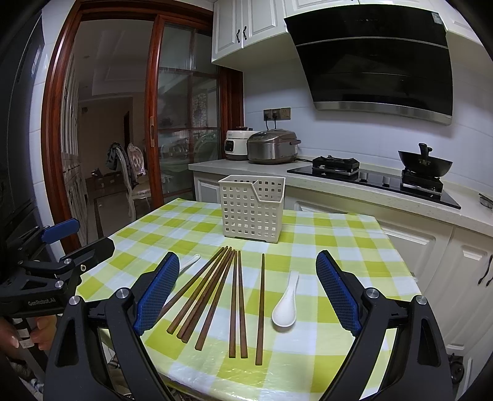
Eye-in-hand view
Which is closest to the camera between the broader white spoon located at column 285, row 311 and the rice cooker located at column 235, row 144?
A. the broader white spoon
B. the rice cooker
A
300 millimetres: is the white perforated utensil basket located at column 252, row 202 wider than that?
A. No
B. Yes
A
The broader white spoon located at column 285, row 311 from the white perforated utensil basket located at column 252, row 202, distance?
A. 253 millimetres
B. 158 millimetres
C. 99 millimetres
A
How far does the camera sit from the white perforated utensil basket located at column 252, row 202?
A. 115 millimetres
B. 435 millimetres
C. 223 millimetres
B
